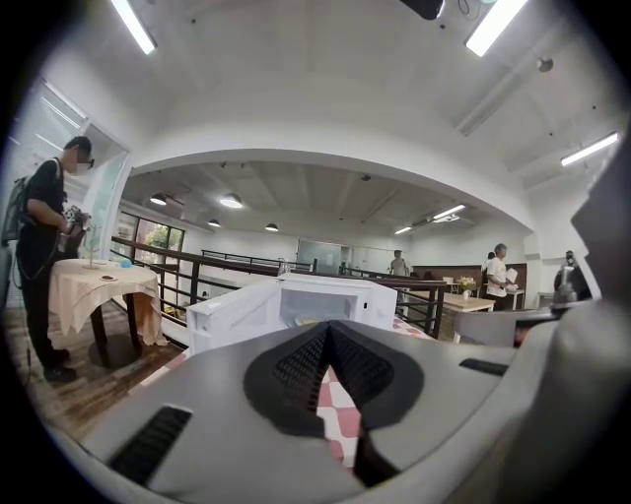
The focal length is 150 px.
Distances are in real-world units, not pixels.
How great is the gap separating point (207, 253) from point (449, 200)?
8223 mm

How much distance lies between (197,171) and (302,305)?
4519 mm

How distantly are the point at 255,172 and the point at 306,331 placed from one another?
4010mm

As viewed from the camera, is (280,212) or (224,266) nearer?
(224,266)

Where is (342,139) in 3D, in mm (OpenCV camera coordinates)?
(218, -1172, 1360)

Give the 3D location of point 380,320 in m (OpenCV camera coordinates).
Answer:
(0.208, 0.255, 0.483)

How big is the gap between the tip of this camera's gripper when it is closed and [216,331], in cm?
15.9

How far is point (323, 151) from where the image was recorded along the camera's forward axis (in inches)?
52.45

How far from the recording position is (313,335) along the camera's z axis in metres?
0.087

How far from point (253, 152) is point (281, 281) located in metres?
1.544

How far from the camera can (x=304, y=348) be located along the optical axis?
75 millimetres

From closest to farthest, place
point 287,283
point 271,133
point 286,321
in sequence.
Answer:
point 287,283 → point 286,321 → point 271,133

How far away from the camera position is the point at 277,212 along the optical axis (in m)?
4.951

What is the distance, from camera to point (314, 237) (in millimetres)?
4916

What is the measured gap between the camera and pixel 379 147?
137.8cm

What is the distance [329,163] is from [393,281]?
1.348 m

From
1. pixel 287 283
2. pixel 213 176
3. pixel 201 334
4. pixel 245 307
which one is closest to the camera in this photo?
pixel 201 334

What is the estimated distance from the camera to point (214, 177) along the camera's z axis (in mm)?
3291

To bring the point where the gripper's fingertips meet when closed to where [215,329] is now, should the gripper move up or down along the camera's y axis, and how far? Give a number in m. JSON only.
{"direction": "down", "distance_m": 0.049}

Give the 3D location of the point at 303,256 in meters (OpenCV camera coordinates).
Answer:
(-0.663, 0.252, 5.211)

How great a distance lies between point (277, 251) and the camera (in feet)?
16.459

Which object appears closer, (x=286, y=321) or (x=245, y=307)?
(x=245, y=307)

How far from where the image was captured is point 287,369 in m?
0.060

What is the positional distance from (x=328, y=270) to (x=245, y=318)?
16.744 feet

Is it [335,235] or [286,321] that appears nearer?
[286,321]

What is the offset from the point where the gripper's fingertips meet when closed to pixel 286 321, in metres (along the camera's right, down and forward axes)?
(-0.163, 0.262, 0.491)

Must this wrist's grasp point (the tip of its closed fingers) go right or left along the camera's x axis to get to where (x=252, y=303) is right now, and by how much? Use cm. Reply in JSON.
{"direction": "left", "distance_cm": 14.9}
